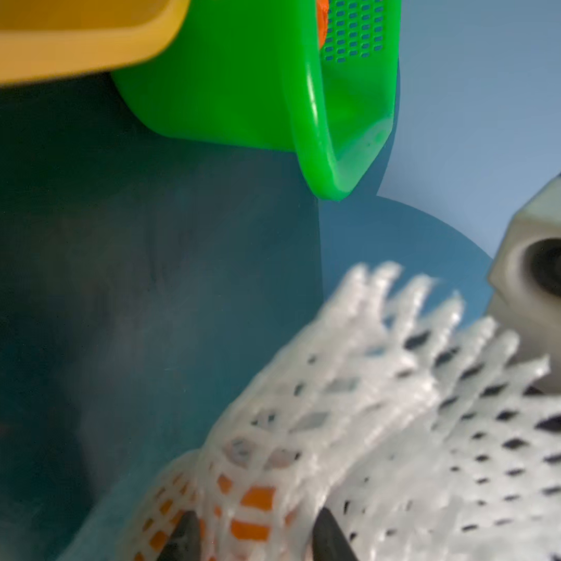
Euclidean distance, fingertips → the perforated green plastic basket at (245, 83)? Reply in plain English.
I'd put it at 11.8 cm.
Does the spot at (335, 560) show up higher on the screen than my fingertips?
No.
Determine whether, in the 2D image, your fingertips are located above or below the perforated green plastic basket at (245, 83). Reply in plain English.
In the 2D image, the fingertips are below the perforated green plastic basket at (245, 83).
